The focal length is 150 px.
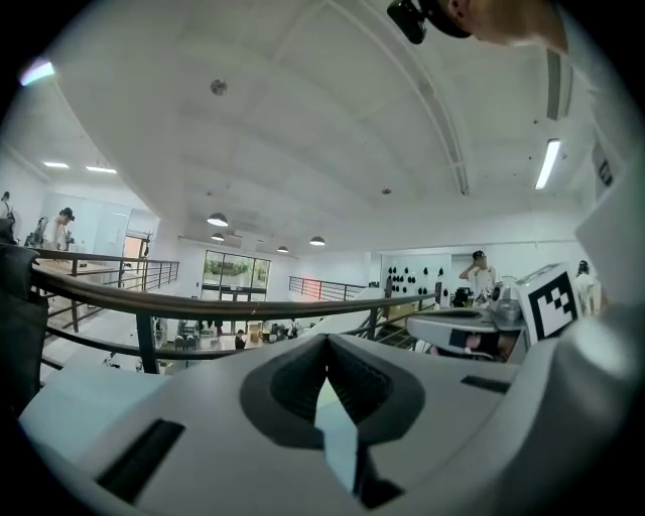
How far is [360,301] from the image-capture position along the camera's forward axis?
1068mm

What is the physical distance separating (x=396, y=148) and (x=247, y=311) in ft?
11.43

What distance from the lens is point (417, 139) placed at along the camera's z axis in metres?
2.06

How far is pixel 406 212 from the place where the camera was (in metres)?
3.93

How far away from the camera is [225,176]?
3610 millimetres

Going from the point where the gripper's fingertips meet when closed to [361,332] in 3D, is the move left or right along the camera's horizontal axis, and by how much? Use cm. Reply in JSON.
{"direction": "right", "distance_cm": 29.0}

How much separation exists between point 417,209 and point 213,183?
6.12 m

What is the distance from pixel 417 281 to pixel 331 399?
5.92 metres

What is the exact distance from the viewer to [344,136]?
2.38 m

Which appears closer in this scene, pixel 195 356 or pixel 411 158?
pixel 195 356

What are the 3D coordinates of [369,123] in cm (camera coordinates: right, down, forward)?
(78.0, -230.5, 199.8)

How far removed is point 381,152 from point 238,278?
7.59 m

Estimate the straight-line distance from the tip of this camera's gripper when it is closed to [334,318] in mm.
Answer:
2974

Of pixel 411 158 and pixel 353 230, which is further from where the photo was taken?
pixel 353 230

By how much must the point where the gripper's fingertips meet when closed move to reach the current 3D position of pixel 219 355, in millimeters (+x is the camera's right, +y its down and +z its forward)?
(-456, 362, 401)

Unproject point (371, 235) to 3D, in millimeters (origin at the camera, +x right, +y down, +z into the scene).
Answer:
(1558, -771, 4741)

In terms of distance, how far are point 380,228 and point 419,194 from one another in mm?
1528

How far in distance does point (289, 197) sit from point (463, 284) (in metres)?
6.87

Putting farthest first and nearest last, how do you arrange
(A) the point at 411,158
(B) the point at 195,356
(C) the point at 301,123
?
(A) the point at 411,158 → (C) the point at 301,123 → (B) the point at 195,356

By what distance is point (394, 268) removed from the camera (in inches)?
230.40

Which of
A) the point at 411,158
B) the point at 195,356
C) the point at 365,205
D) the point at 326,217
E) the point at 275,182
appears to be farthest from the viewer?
the point at 326,217

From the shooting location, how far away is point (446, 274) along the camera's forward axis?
14.404ft

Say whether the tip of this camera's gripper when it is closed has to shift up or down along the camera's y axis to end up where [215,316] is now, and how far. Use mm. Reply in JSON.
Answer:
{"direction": "down", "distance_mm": 176}

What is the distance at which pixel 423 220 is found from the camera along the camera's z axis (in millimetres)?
3548

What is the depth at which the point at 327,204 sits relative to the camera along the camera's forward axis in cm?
487.1

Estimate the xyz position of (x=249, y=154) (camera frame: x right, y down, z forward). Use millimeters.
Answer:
(-1737, -2462, 2940)
